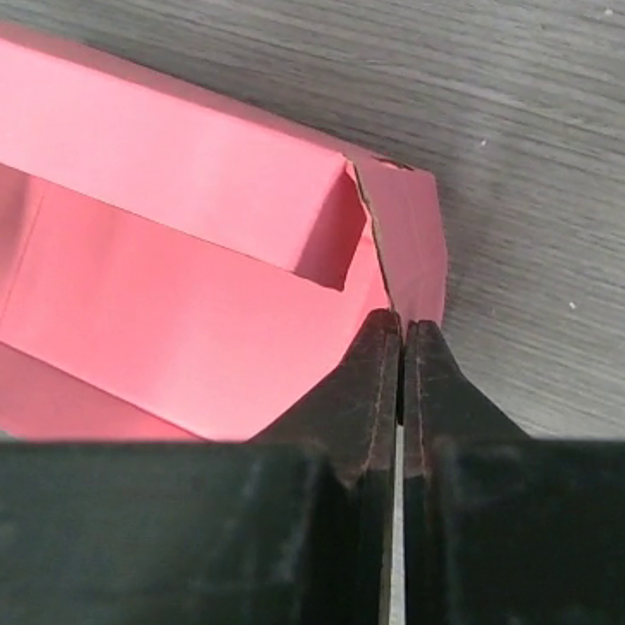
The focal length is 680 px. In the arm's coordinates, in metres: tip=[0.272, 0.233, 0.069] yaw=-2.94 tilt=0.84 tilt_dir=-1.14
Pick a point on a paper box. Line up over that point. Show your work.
Paper box: at (176, 252)
Where the gripper would land: (447, 301)
Error right in the picture ≈ -0.082 m
Error up in the picture ≈ 0.014 m
Picture right, in the arm's axes = (cos(yaw), sin(yaw)) = (cos(-2.94), sin(-2.94)) = (-0.980, -0.200)
Picture up, in the arm's axes = (-sin(yaw), cos(yaw)) = (0.200, -0.980)
Move = error right * picture right + error up * picture up = -0.082 * (-0.980, -0.200) + 0.014 * (0.200, -0.980) = (0.083, 0.003) m
Goal = tip + move = (0.272, 0.233) + (0.083, 0.003) = (0.355, 0.236) m
Distance to move = sqrt(0.083^2 + 0.003^2) = 0.083 m
Already lined up (within 0.02 m)? 0.083 >= 0.02, so no
